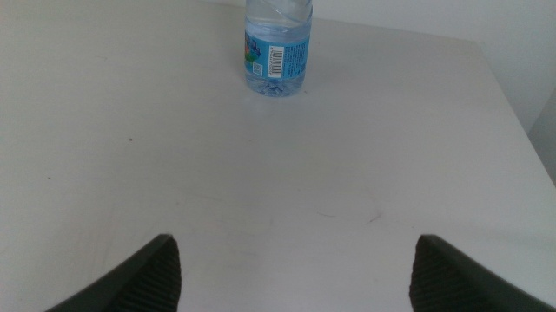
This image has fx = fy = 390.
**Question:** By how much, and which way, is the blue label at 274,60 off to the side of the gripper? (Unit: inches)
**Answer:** 0.4 inches to the left

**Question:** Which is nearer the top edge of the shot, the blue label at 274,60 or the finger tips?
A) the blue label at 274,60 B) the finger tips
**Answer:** A

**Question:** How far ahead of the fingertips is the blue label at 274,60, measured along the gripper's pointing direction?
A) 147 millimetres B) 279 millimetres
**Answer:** B

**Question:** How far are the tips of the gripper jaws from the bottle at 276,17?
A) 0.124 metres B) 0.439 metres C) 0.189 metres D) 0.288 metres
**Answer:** D

